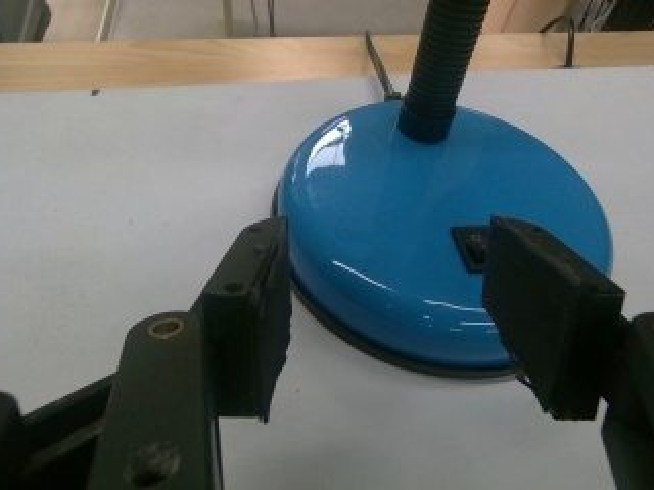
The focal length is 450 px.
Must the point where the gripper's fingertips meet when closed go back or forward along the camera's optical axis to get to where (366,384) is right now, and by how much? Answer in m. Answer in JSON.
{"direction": "forward", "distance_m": 0.038}

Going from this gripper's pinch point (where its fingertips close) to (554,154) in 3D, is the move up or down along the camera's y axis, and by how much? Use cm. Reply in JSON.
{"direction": "up", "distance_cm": 4.4}

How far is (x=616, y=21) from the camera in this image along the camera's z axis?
3.340 feet

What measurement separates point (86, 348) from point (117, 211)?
2.56 inches

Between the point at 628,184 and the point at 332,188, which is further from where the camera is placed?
the point at 628,184

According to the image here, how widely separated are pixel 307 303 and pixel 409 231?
4.6cm

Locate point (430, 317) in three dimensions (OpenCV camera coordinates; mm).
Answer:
(34, 24, 144)

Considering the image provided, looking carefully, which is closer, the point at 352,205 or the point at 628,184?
the point at 352,205

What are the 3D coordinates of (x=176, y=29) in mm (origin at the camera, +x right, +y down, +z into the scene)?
(-541, -779, 1616)

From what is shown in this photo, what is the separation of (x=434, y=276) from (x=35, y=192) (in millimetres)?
173

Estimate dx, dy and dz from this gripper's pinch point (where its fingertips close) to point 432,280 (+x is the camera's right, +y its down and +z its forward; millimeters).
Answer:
(22, 10, 38)

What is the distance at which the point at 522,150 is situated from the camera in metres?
0.199

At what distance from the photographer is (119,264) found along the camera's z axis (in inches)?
6.86

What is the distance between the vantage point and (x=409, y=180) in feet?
0.591

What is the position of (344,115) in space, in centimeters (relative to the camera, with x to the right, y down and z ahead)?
(0.8, -6.1, 20.7)

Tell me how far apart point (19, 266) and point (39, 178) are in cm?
5.1

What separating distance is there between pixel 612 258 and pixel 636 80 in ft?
0.731

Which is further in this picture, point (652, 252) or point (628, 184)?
point (628, 184)

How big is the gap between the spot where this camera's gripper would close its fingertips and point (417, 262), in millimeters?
46

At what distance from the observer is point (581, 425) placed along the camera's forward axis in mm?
143

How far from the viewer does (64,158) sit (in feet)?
0.696

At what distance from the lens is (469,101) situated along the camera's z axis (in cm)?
27.3

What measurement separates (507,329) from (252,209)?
0.133 meters

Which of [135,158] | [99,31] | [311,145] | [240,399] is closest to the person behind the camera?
[240,399]

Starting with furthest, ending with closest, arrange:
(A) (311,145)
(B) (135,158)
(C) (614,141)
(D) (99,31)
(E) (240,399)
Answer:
(D) (99,31) → (C) (614,141) → (B) (135,158) → (A) (311,145) → (E) (240,399)

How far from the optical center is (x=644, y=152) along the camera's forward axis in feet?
0.835

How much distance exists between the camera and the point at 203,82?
0.301 meters
